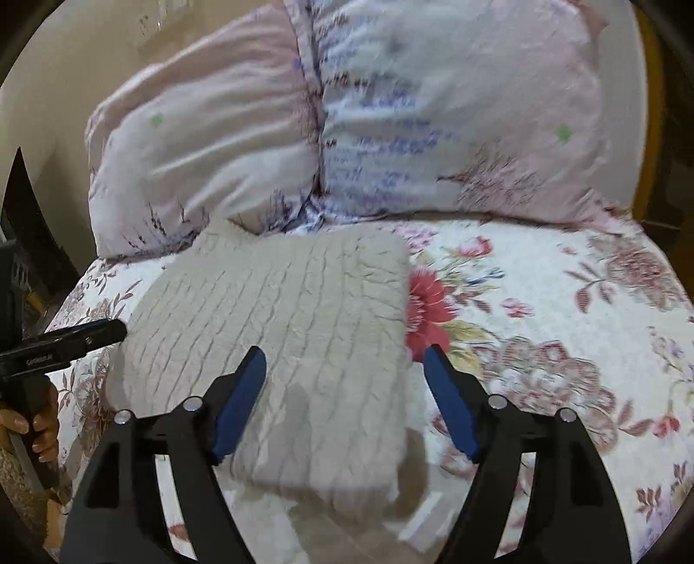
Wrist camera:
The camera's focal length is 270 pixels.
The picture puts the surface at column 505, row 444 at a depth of 5.2 cm.
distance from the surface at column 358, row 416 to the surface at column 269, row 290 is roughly 11.3 cm
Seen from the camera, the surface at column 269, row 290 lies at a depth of 19.1 cm.
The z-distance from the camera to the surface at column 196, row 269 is 22.9 cm.
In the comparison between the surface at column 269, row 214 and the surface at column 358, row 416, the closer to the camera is the surface at column 358, row 416.
